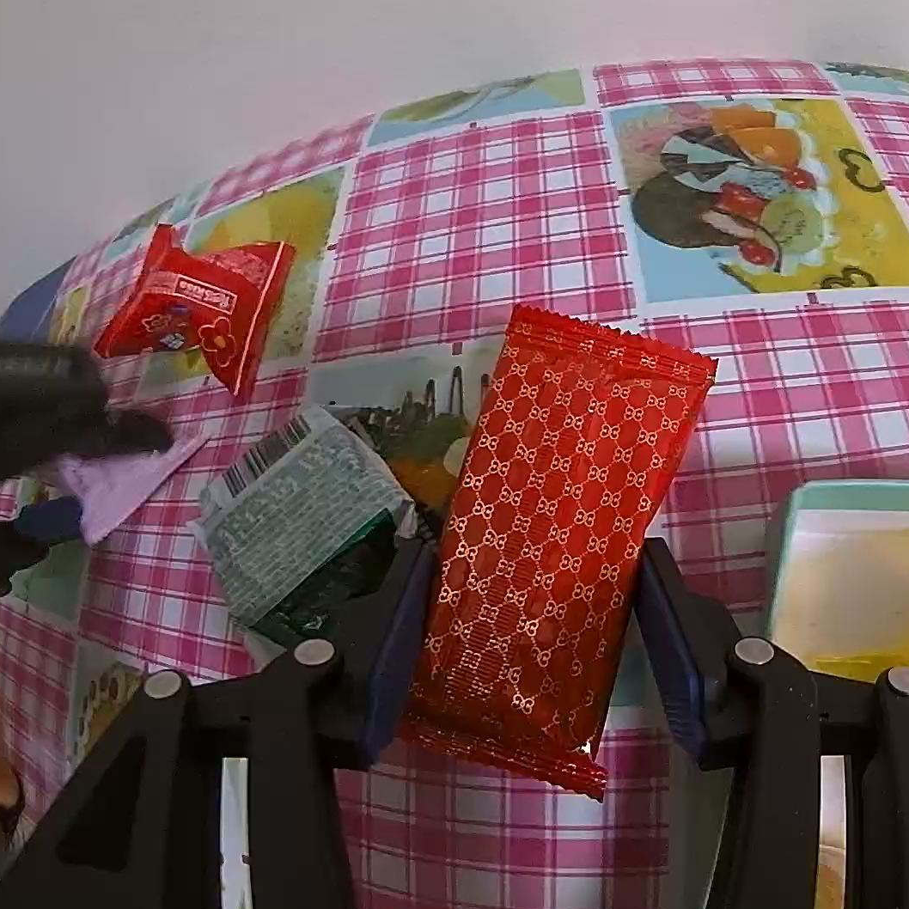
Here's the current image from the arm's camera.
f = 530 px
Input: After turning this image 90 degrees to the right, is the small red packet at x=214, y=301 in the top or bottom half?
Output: Top.
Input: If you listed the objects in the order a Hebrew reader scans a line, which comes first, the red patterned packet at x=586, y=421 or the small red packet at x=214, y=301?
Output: The red patterned packet.
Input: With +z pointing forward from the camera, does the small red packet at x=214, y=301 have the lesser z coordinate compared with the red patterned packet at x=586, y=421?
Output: No.
